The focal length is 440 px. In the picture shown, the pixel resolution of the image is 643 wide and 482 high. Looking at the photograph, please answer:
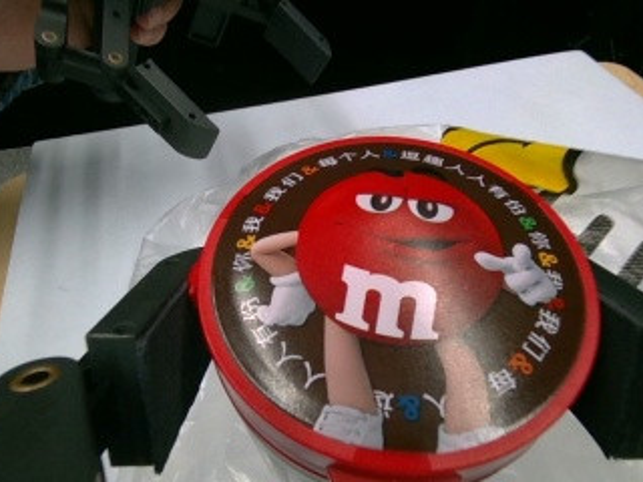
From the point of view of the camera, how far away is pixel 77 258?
275 mm

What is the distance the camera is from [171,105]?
0.627 feet

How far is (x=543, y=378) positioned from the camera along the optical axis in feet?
0.210

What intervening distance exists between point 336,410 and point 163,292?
36 millimetres

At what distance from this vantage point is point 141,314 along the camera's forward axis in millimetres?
68

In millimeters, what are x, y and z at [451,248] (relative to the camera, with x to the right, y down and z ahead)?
(23, 1, 78)

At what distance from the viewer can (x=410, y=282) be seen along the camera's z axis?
7.4 centimetres

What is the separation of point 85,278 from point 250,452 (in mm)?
149

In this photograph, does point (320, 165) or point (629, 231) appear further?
point (629, 231)

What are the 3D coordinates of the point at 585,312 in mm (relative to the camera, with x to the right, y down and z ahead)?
(43, 12, 71)

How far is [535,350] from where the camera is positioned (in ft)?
0.219

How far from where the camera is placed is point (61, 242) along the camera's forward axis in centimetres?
28.4

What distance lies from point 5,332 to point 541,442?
28.7 cm

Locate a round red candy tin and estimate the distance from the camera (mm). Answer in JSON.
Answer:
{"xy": [398, 292], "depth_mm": 73}

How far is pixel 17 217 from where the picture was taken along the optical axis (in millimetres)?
315

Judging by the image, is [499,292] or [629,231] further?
[629,231]

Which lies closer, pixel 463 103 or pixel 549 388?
pixel 549 388

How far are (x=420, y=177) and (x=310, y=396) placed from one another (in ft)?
0.162
